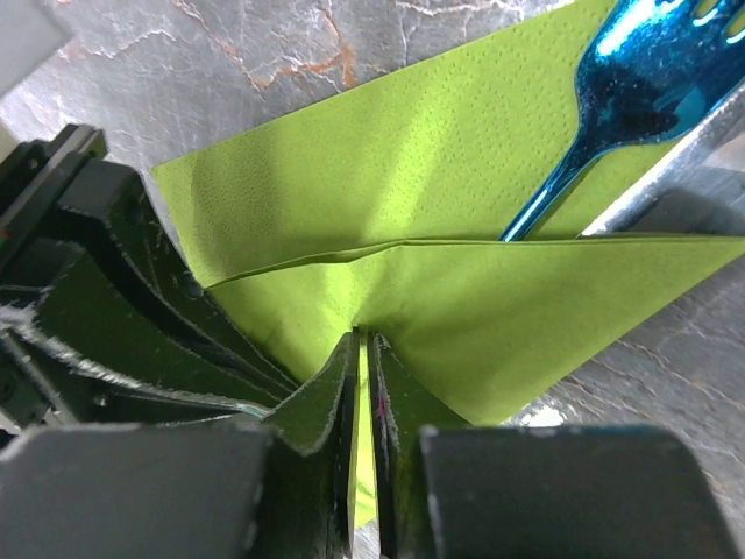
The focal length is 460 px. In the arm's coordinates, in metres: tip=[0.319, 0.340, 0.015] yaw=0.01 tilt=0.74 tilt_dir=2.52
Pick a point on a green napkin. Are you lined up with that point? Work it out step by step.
Green napkin: at (353, 212)
Spot straight below the gripper: (364, 344)
Error right in the image: about -0.006 m
Error up in the image: about 0.043 m
Image right, in the arm's axes = (cos(yaw), sin(yaw)) = (cos(0.01), sin(0.01)) = (1.000, 0.010)
Image up, in the arm's axes = (-sin(yaw), cos(yaw)) = (-0.010, 1.000)
Move = error right * image right + error up * image up = -0.006 * (1.000, 0.010) + 0.043 * (-0.010, 1.000) = (-0.006, 0.043) m
Target = tip + move = (0.319, 0.340) + (-0.006, 0.043) = (0.313, 0.383) m
Distance to move = sqrt((-0.006)^2 + 0.043^2) = 0.043 m
Lined up (within 0.02 m)? 0.043 >= 0.02, so no
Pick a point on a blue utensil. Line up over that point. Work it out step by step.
Blue utensil: at (660, 64)
Spot straight below the gripper: (364, 344)
Error right in the image: about 0.066 m
Error up in the image: about 0.083 m
Image right, in the arm's axes = (cos(yaw), sin(yaw)) = (cos(0.01), sin(0.01)) = (1.000, 0.010)
Image up, in the arm's axes = (-sin(yaw), cos(yaw)) = (-0.010, 1.000)
Move = error right * image right + error up * image up = 0.066 * (1.000, 0.010) + 0.083 * (-0.010, 1.000) = (0.065, 0.084) m
Target = tip + move = (0.319, 0.340) + (0.065, 0.084) = (0.384, 0.424) m
Distance to move = sqrt(0.065^2 + 0.084^2) = 0.106 m
Lined up already (within 0.02 m)? 0.106 >= 0.02, so no
